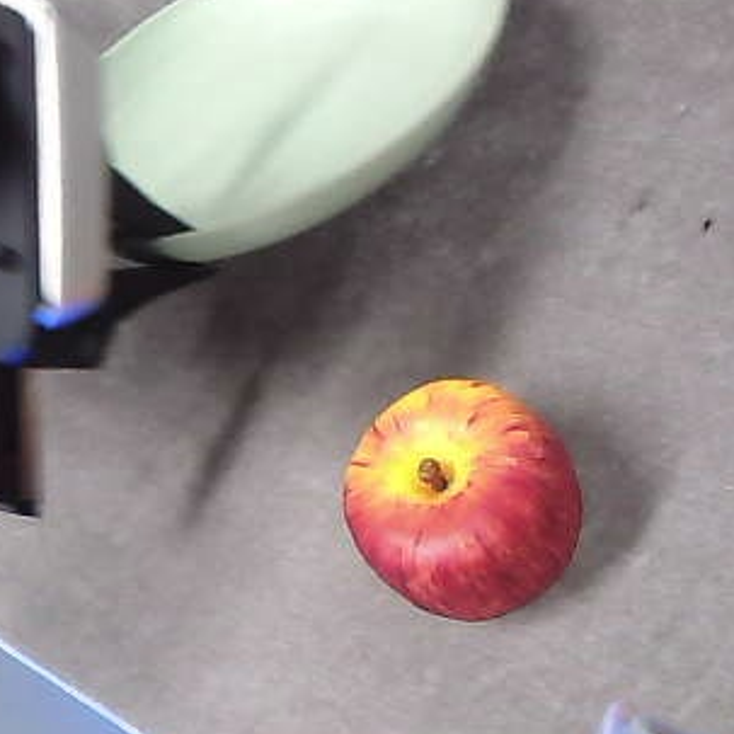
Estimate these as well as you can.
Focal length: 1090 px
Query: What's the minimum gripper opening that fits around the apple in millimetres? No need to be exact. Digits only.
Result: 73
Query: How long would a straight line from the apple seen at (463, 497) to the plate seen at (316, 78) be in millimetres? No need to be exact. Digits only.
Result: 188
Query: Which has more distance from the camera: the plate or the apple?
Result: plate
